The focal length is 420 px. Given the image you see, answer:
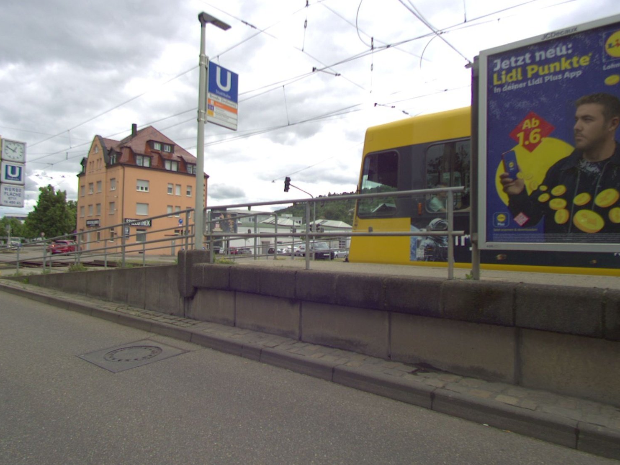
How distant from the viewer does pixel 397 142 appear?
7.25m

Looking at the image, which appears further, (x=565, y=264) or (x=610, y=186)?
(x=565, y=264)

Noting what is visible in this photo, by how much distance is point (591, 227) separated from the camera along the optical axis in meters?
3.58

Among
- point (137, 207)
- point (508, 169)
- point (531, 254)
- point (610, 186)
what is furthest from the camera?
point (137, 207)

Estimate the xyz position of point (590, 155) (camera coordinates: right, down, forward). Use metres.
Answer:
(2.26, -0.60, 3.56)

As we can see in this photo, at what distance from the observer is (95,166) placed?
192ft

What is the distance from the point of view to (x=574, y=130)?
3.65m

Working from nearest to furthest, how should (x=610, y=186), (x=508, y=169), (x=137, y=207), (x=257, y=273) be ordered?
1. (x=610, y=186)
2. (x=508, y=169)
3. (x=257, y=273)
4. (x=137, y=207)

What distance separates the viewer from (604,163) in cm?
351

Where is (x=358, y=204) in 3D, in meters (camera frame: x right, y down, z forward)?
(0.86, -0.51, 7.70)

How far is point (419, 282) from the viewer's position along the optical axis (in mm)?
4154

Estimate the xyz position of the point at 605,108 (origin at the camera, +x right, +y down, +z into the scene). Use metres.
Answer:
(2.36, -0.97, 3.52)

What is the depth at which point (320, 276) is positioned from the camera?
4880mm

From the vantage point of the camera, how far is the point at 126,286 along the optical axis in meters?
7.70

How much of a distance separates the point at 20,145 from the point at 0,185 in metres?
1.59

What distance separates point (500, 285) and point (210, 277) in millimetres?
3869

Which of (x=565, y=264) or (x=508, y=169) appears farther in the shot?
(x=565, y=264)

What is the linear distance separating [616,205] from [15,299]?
10.4 m

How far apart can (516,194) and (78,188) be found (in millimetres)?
71556

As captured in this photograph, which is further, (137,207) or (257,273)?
(137,207)

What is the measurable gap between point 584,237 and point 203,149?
5.21 metres

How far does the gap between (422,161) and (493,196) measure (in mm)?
3059

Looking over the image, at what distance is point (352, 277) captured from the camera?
4.63 m
